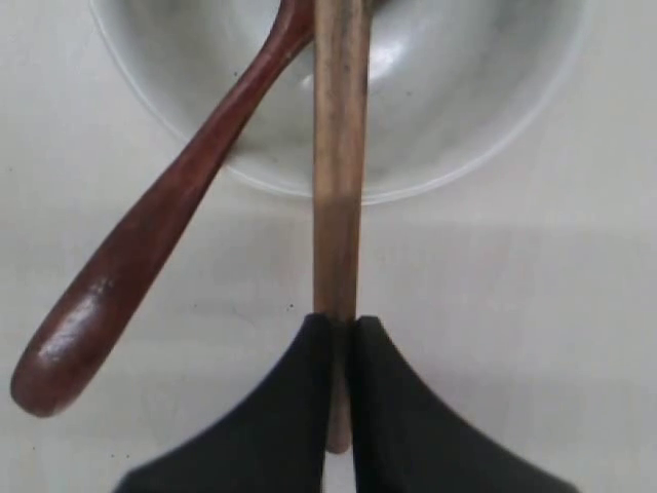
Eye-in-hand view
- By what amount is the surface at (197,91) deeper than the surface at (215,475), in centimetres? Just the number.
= 8.9
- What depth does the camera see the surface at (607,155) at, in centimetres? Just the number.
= 18.8
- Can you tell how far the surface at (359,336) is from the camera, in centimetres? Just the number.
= 10.5
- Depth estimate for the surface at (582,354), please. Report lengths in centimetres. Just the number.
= 20.0
